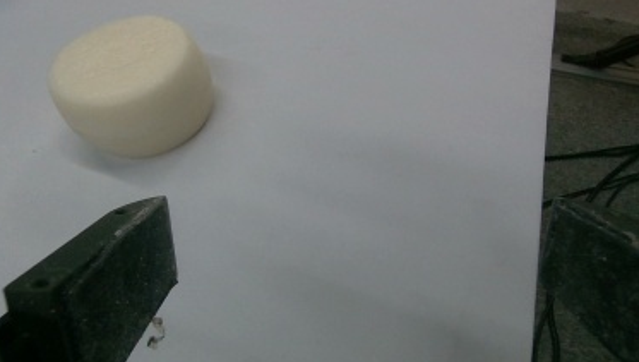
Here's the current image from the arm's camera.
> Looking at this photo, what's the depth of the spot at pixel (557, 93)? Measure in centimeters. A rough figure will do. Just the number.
101
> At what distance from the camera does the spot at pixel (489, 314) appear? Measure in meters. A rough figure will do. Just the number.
0.12
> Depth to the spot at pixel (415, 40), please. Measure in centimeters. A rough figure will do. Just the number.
21
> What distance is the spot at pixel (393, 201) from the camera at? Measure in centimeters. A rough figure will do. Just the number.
15
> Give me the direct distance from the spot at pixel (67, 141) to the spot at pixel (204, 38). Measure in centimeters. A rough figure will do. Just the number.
9
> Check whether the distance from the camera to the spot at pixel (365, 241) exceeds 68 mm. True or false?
True
